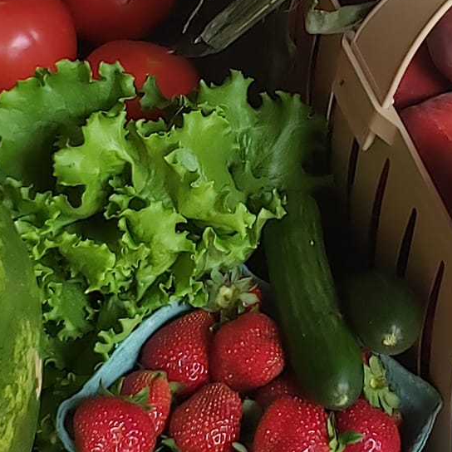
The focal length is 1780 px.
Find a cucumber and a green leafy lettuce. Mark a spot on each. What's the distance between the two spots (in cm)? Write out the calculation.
Cucumber: at (311, 307), depth ≈ 79.0 cm
Green leafy lettuce: at (135, 201), depth ≈ 80.3 cm
Difference in the image plane ≈ 9.2 cm
Depth difference = 80.3 - 79.0 = 1.3 cm
Total distance = sqrt(difference in the image plane^2 + depth difference^2) = sqrt(9.2^2 + 1.3^2) = 9.3 cm
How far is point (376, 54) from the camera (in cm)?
78.8
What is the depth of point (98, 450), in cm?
73.2
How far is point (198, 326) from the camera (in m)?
0.793
